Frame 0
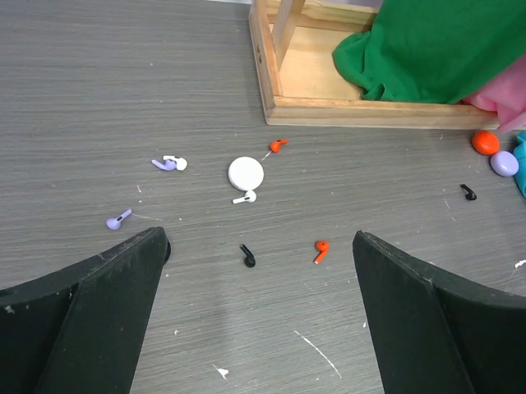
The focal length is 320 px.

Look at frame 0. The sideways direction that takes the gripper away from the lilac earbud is right.
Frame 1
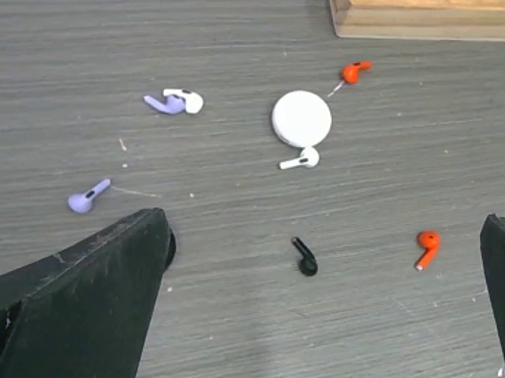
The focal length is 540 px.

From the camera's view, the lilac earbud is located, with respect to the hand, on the left.
